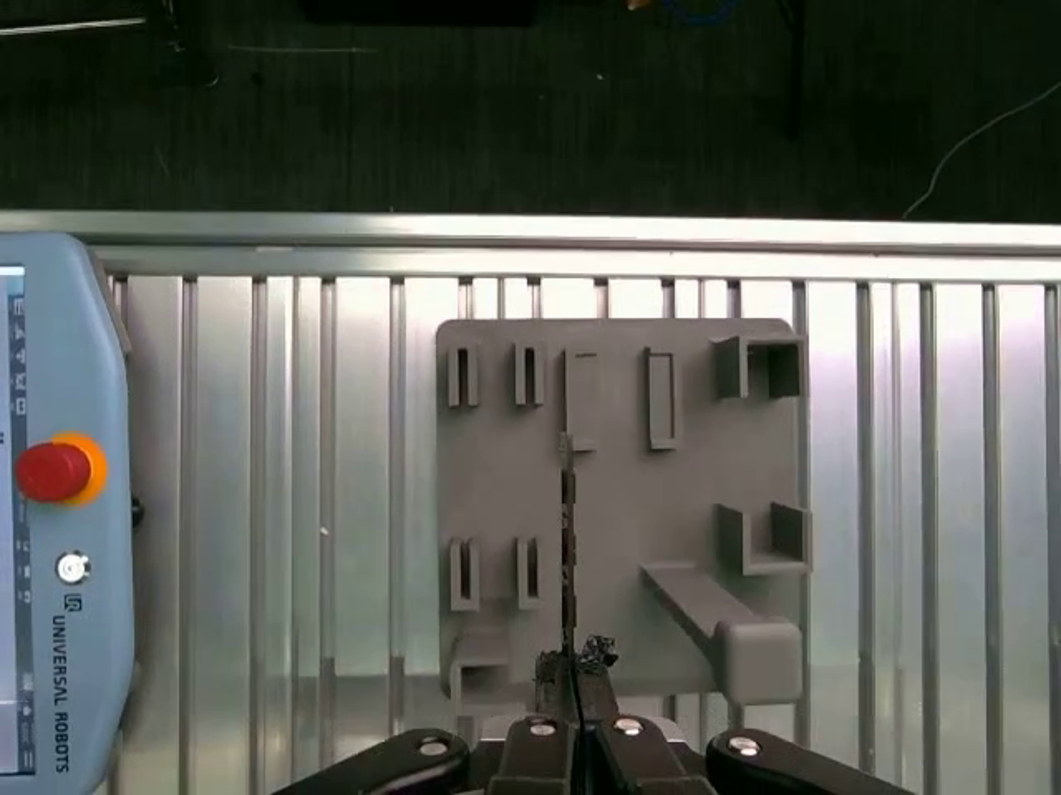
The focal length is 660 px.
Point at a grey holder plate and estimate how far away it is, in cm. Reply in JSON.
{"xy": [680, 409], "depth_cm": 36.7}
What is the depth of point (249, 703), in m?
0.37
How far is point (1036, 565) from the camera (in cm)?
39.0
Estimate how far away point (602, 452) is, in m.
0.38
